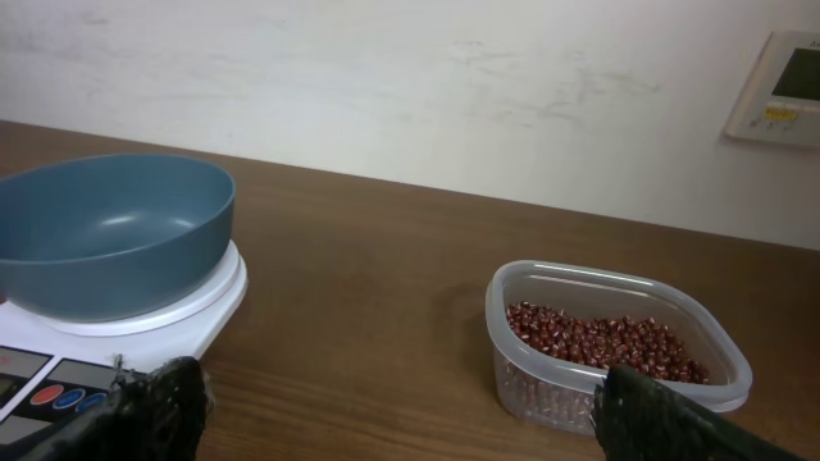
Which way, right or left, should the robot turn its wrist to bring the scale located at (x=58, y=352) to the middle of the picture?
Left.
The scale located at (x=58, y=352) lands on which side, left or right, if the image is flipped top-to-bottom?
Left.
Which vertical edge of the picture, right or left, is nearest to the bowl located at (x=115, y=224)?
Left.
